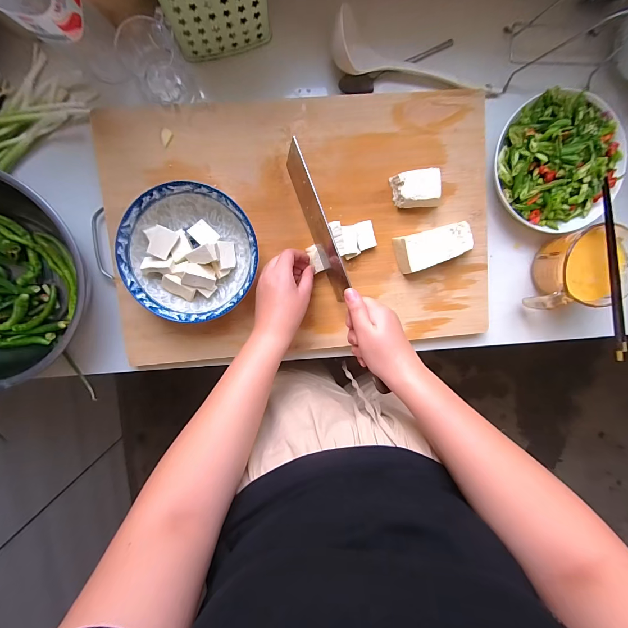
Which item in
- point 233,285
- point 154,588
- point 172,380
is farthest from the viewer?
point 172,380

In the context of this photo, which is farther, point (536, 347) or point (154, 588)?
point (536, 347)

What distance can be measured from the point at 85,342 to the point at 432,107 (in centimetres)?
62.5

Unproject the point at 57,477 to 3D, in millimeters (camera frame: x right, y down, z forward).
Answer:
(-679, 433, 838)

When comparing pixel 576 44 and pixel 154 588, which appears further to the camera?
pixel 576 44

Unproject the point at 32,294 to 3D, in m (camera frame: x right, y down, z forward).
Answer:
(-0.403, -0.029, 0.454)

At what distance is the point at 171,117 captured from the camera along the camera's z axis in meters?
0.44

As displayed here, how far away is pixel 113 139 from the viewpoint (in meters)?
0.44

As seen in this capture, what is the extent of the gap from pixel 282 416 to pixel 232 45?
0.51 m

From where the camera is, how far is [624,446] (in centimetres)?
132.6

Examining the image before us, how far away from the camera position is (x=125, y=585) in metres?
0.22

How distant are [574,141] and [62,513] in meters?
1.36

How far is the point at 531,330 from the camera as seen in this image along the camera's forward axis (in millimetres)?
532

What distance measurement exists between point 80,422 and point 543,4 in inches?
52.70

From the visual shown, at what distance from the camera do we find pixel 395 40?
0.49 m

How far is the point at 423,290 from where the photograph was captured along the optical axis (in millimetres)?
495

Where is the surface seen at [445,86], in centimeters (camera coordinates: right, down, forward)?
(19.4, -33.6, 46.8)

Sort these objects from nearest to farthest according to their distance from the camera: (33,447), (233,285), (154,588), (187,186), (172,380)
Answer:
(154,588)
(187,186)
(233,285)
(33,447)
(172,380)

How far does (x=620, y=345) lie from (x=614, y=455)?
1.34m

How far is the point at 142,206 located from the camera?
0.41 metres

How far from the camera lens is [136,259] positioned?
1.402 ft

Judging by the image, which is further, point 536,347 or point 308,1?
point 536,347

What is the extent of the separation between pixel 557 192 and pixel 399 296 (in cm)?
27.0
